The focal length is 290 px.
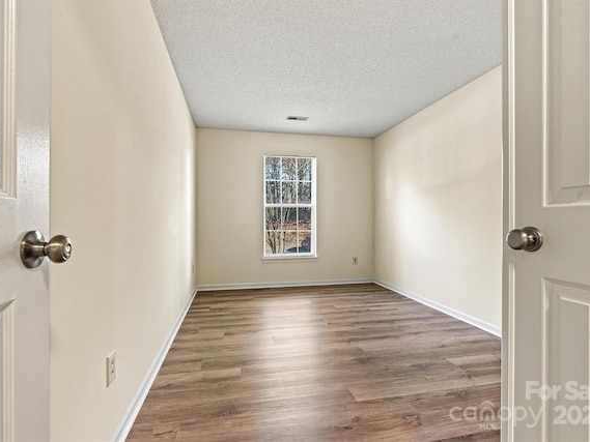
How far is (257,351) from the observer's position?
7.82ft

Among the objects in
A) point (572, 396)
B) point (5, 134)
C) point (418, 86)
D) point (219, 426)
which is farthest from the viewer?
point (418, 86)

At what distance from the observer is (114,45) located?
1.35 metres

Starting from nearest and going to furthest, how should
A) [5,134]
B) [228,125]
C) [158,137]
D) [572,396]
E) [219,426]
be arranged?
1. [5,134]
2. [572,396]
3. [219,426]
4. [158,137]
5. [228,125]

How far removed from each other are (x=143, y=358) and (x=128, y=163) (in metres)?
1.16

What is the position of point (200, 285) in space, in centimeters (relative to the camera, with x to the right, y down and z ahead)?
(-143, 98, 450)

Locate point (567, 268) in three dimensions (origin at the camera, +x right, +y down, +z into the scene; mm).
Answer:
(608, 106, 644)

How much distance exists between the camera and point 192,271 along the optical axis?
4.05 m

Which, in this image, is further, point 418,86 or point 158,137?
point 418,86

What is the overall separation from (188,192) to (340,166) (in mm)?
2523

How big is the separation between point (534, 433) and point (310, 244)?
4.23 metres

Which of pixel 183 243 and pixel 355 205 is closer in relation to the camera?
pixel 183 243

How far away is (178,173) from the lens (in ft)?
9.73

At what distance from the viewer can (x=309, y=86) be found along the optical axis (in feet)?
10.2

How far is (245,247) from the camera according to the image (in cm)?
466

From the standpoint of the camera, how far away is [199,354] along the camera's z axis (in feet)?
7.62

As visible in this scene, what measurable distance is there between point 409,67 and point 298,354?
2732mm

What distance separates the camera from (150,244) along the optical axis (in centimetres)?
193

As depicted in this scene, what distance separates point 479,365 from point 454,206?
168cm

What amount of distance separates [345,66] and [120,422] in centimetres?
302

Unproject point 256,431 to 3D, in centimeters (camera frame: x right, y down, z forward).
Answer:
(-19, 106, 148)

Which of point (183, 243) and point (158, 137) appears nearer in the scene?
point (158, 137)

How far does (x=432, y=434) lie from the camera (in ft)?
4.78
